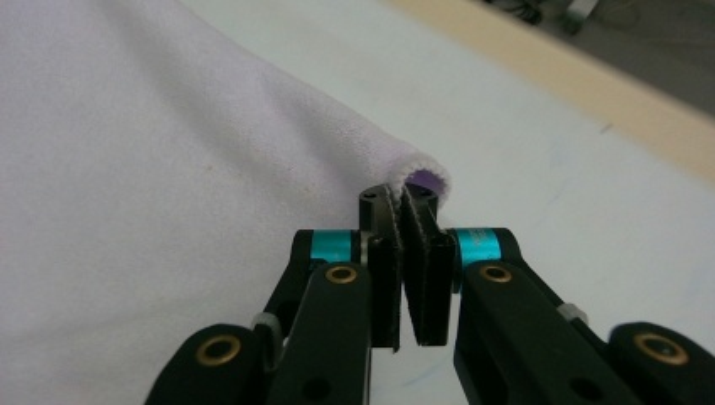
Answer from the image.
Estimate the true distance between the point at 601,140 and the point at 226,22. 252 mm
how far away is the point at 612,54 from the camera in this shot 1202 mm
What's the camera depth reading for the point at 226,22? 254 mm
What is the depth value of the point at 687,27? 1270 mm
